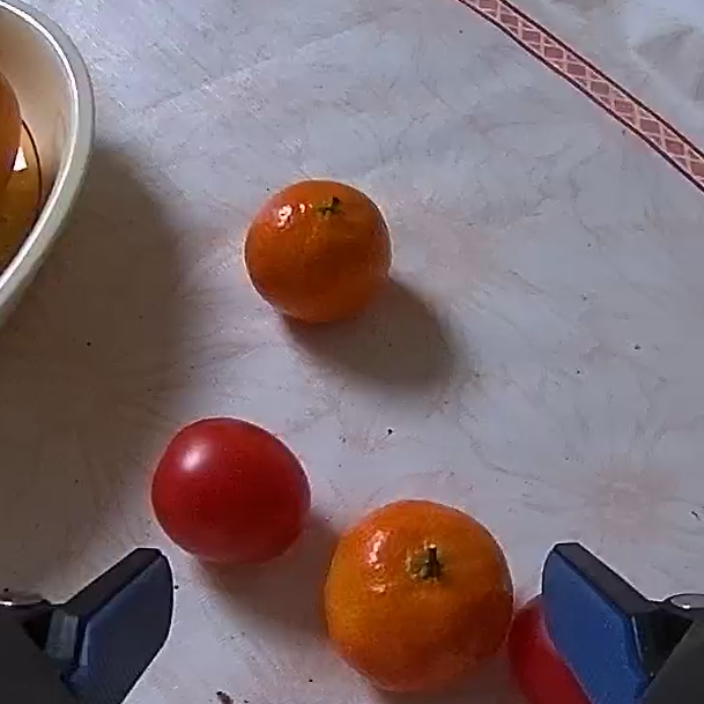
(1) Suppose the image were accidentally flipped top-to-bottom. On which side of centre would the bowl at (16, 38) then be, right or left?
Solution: Left.
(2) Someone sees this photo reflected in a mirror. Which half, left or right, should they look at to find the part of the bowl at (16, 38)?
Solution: Right.
